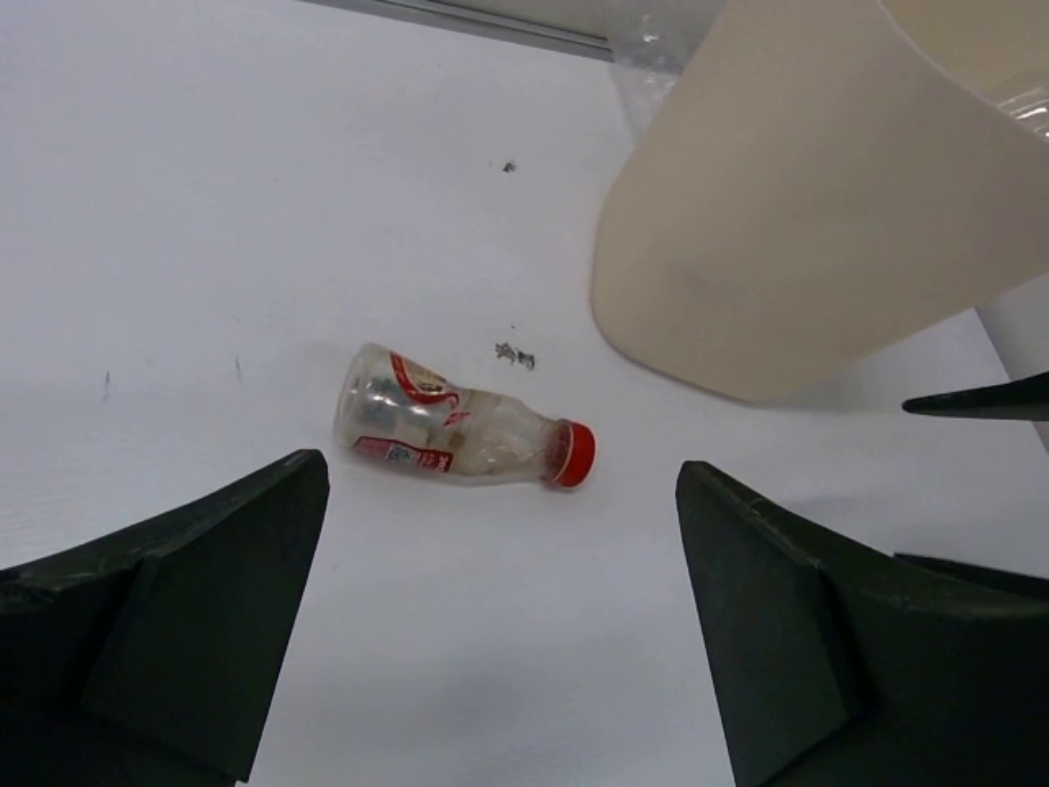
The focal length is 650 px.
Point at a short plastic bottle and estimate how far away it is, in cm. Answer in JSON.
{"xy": [402, 413], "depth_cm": 32.9}
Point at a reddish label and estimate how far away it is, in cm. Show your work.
Position in the image: (395, 451)
Opposite edges: (356, 443), (451, 464)
Span in pixels = √((451 − 356)² + (464 − 443)²) = 97 px
Physical span ≈ 5.3 cm
Distance from the camera = focal length × physical span / span in pixels = 650 × 5.3 / 97 = 35.5 cm
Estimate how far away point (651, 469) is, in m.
0.440
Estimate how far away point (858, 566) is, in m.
0.084
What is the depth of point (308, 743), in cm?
30.2
